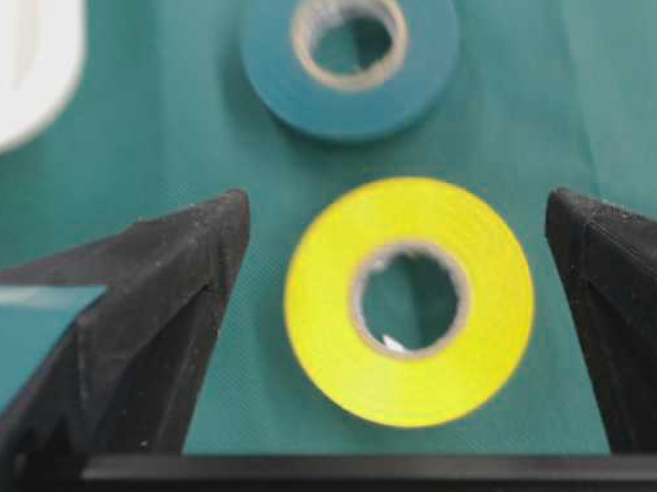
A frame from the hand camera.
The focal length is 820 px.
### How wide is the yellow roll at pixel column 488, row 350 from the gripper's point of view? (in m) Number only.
0.075

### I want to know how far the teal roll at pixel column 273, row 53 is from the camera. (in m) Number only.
0.269

